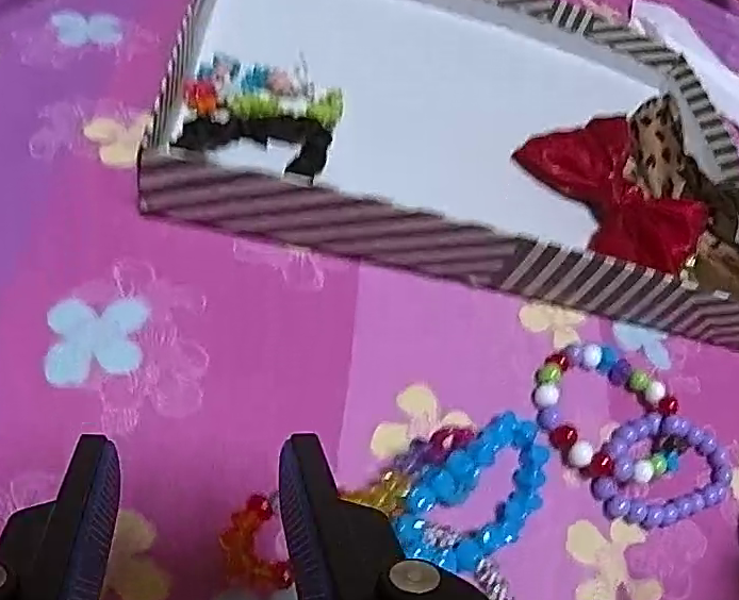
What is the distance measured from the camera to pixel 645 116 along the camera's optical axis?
1.060 feet

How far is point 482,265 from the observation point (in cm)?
26.5

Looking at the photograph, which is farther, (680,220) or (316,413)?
(680,220)

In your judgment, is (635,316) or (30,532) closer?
(30,532)

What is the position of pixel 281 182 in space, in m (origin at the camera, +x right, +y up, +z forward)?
(-0.031, 0.042, 0.229)

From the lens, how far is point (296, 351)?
9.32 inches

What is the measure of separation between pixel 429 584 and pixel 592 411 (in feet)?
0.672

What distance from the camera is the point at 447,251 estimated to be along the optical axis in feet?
0.847

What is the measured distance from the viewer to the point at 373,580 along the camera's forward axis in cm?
8.3

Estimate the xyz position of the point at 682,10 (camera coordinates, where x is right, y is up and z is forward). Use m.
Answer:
(0.334, 0.279, 0.564)

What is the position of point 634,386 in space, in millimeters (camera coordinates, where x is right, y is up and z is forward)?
(119, -37, 272)

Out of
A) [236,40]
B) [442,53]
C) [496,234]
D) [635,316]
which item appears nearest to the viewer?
[496,234]

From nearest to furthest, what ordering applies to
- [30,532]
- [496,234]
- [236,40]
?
1. [30,532]
2. [496,234]
3. [236,40]

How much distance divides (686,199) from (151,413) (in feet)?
0.919

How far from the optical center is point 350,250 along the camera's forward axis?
26.1 cm

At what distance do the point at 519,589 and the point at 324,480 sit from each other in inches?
5.61

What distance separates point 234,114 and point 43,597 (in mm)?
241

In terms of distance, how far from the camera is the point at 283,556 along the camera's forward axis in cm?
19.4

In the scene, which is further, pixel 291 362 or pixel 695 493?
pixel 695 493

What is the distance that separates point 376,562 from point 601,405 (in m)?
0.206

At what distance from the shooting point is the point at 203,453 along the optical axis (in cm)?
20.4

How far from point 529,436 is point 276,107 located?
17.9 cm

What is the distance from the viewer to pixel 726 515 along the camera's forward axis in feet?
0.847
